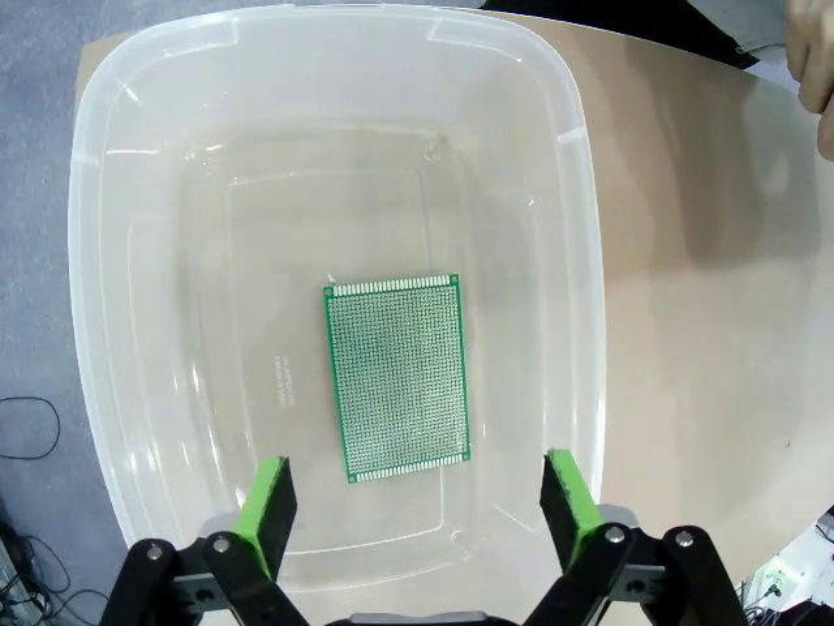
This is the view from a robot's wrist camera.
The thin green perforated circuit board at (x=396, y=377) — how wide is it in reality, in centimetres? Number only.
7.9
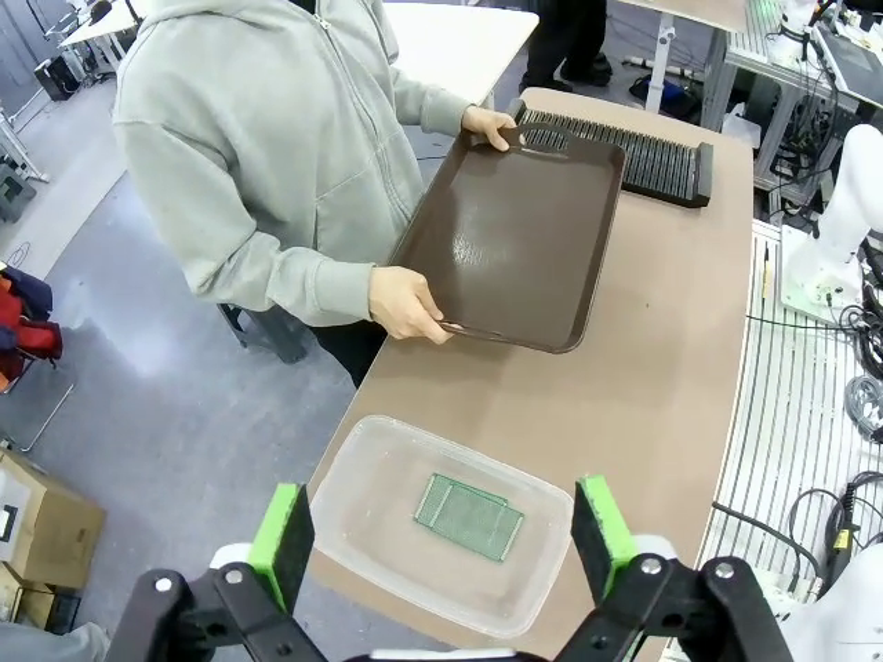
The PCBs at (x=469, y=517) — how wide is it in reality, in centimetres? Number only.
9.0
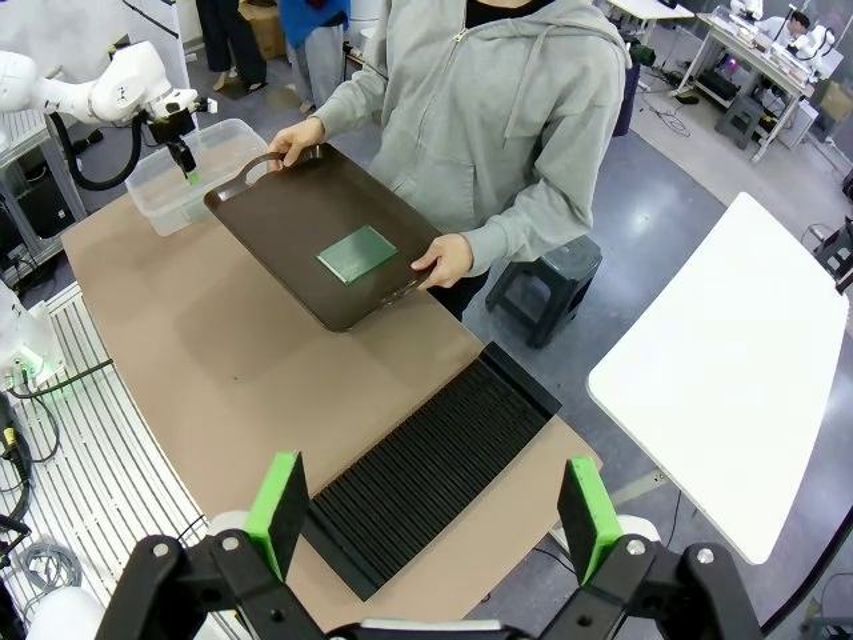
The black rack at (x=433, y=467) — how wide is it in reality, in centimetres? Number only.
17.6
